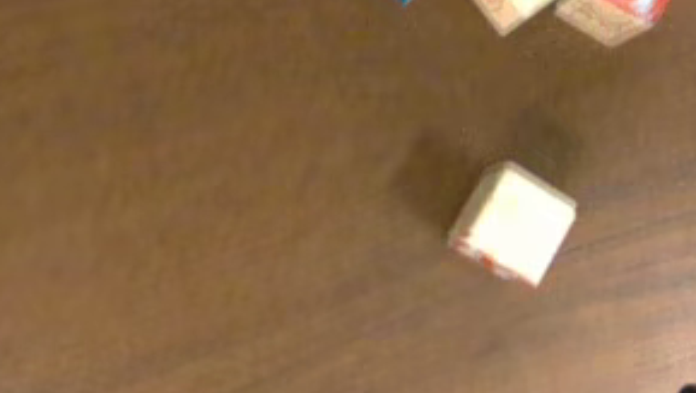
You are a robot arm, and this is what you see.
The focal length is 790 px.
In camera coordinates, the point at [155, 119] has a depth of 30.6 cm.
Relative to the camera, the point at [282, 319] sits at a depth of 30.6 cm.
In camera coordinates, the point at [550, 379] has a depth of 31.5 cm.
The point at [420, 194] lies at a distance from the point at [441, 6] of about 7.9 cm.
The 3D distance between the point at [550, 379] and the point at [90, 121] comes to 20.7 cm.
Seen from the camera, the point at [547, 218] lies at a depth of 29.5 cm.
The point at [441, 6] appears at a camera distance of 32.5 cm.
